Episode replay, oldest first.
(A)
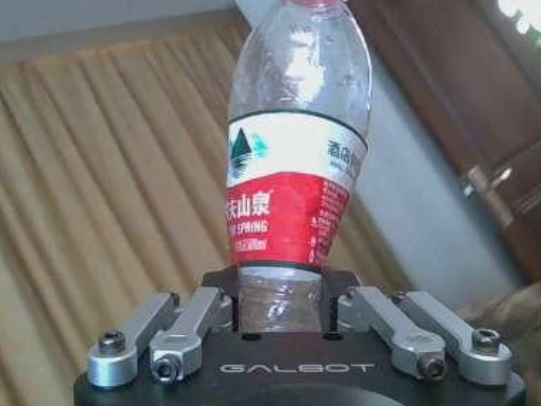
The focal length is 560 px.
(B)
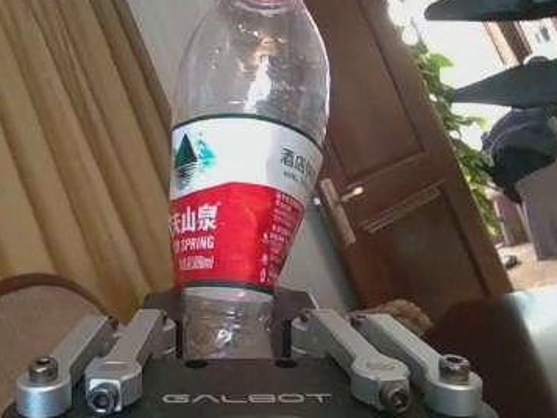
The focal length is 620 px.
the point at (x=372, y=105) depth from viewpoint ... 2.40 metres
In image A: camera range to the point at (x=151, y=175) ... 2.47 metres
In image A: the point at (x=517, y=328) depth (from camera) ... 1.22 metres
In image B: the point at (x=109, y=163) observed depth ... 2.67 metres
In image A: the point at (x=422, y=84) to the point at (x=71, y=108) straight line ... 1.48 metres
